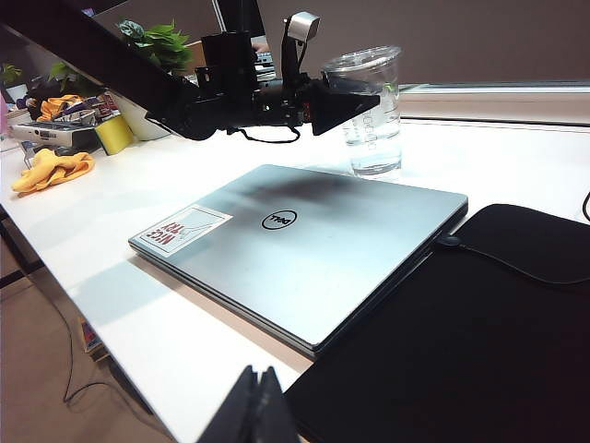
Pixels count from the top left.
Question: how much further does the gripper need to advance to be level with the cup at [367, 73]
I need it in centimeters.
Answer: 42 centimeters

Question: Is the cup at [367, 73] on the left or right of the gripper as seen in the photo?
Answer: right

